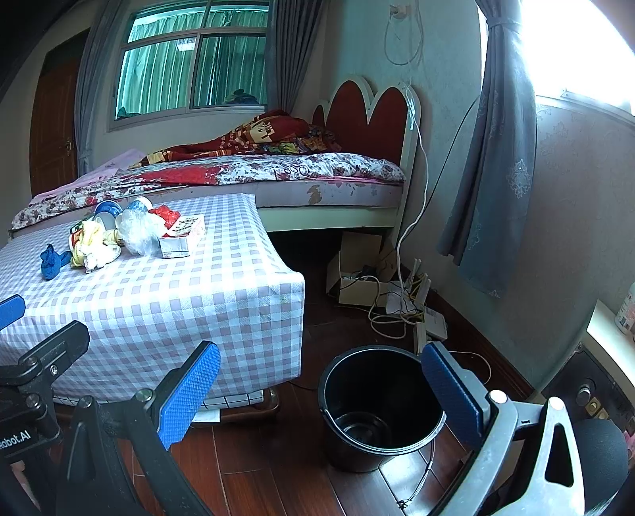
Which sits further from the lens, point (231,81) or point (498,134)?
Answer:
point (231,81)
is the camera less than 20 inches away from point (339,197)
Yes or no?
Answer:
no
Determine the additional camera distance of point (426,257) over the bucket @ (377,404). In inches, please. Just the number.
Answer:
18.6
In this image, which is closer: point (262,147) or point (401,101)?
Answer:
point (401,101)
I need the actual distance from point (401,101) to the bucket @ (377,404), not the on-screen one. In inches, please. Just the number.
Answer:
47.9
Kindly provide the distance between point (339,197) and point (245,296). In inches, please. Just the number.
Answer:
28.9
the depth at point (245,296), in inches? Just the number.
Answer:
11.6
